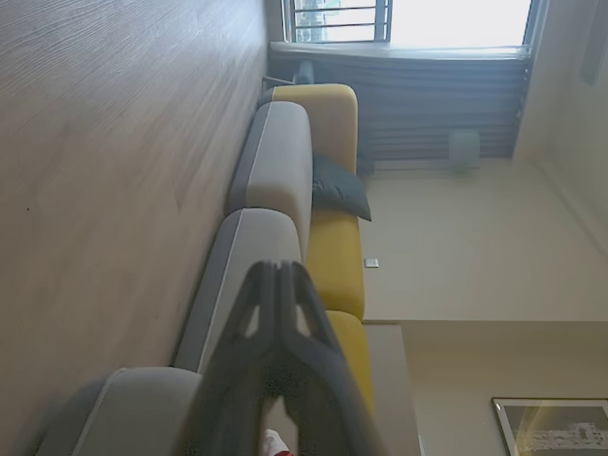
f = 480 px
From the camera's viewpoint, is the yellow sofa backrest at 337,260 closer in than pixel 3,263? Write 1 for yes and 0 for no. 0
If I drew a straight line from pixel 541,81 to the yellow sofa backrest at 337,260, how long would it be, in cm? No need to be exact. Around 249 centimetres
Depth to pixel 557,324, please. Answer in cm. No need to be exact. Around 267 centimetres
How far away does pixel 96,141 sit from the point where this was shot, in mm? Around 995 millimetres
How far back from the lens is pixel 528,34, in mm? Around 4030 millimetres
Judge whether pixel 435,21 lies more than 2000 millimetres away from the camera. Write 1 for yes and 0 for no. 1
